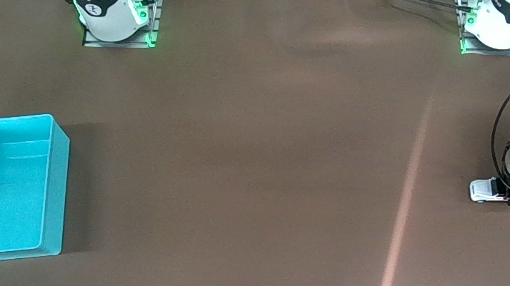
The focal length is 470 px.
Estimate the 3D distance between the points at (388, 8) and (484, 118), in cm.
40.6
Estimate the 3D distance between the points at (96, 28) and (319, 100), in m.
0.62
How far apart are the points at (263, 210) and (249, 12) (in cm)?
56.4
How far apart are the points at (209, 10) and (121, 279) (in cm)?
76.1
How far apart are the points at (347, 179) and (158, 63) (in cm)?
59.0
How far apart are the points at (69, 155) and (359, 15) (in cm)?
82.7
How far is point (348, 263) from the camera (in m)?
1.06
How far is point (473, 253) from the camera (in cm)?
106.6
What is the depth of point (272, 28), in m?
1.25
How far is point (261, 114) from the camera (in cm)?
118.4
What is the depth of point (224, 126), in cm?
117.7
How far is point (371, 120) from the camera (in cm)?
117.9
